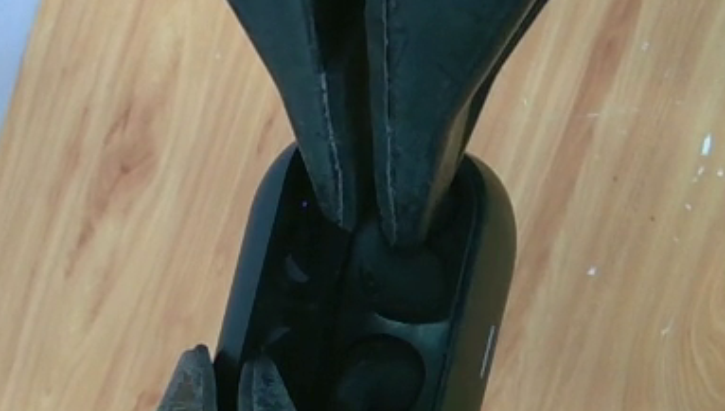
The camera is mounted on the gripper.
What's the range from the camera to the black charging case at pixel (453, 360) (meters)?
It's about 0.131 m away.
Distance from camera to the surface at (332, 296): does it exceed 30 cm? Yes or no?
No
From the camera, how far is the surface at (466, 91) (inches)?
The surface at (466, 91) sits about 3.7 in away.
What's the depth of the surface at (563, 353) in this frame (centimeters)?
It's 38.8 cm away.
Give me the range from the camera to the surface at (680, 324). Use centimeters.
The depth is 36.7 cm.
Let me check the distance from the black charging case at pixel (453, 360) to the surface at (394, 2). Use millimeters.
Close to 66 mm.
